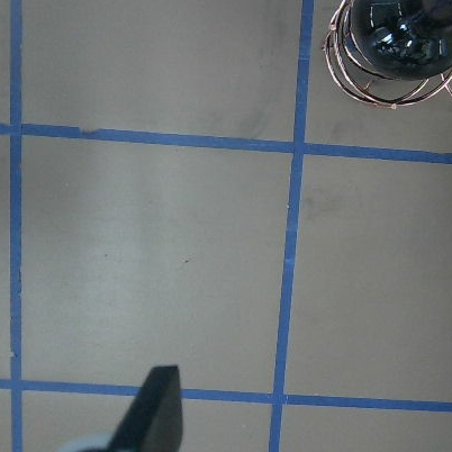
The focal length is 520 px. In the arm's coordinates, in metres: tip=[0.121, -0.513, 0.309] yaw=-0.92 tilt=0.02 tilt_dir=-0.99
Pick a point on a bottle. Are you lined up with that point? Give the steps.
Bottle: at (418, 5)
Where the gripper would land: (304, 215)
Gap right in the image ≈ 0.050 m
Gap up in the image ≈ 0.133 m
Image right, in the arm's axes = (cos(yaw), sin(yaw)) = (cos(-0.92), sin(-0.92)) = (0.606, -0.796)
Image up, in the arm's axes = (-sin(yaw), cos(yaw)) = (0.796, 0.606)
Move = gap right × image right + gap up × image up = 0.050 × (0.606, -0.796) + 0.133 × (0.796, 0.606) = (0.136, 0.041) m
New position = tip + move = (0.121, -0.513) + (0.136, 0.041) = (0.257, -0.472) m
Length of the move = √(0.136² + 0.041²) = 0.142 m
Lined up (within 0.02 m)? 0.142 ≥ 0.02, so no
